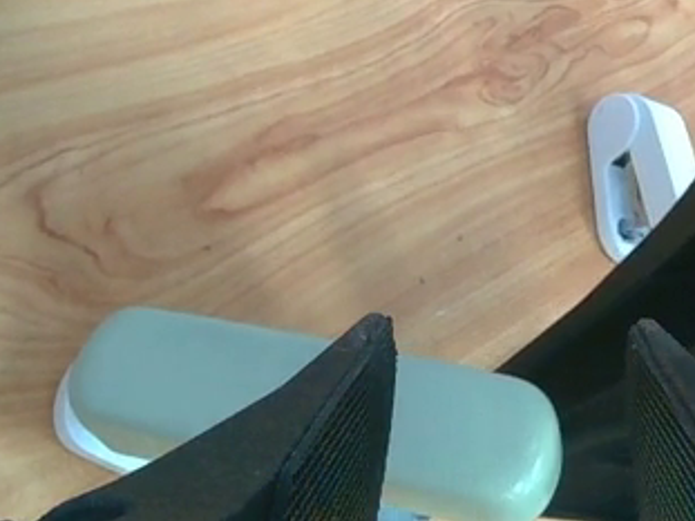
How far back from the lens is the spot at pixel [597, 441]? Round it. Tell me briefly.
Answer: Looks like 20 centimeters.
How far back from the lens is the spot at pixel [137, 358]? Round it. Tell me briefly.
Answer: Looks like 21 centimeters.
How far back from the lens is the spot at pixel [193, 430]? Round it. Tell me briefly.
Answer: Looks like 21 centimeters.
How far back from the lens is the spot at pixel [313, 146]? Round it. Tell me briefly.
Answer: Looks like 30 centimeters.
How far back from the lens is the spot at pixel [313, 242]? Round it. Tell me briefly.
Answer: Looks like 30 centimeters.
